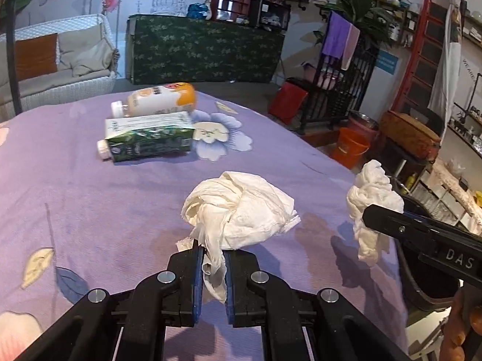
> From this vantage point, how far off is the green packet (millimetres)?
roughly 289 mm
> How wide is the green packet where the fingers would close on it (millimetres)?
roughly 59 mm
